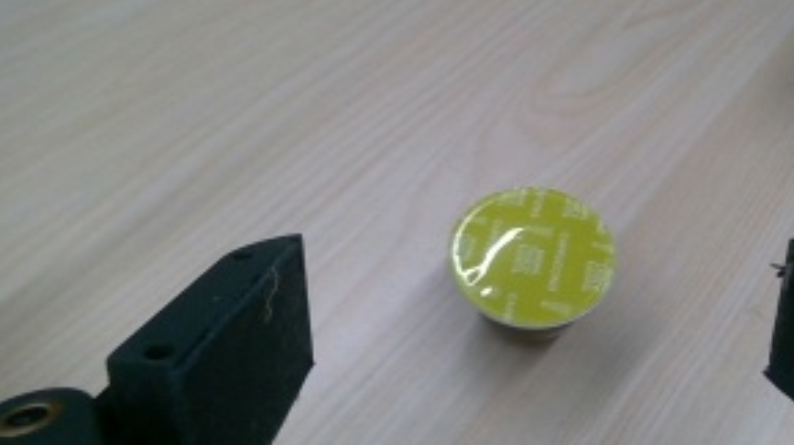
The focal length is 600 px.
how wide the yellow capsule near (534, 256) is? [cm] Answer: 5.2 cm
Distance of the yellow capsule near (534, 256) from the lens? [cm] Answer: 19.0 cm
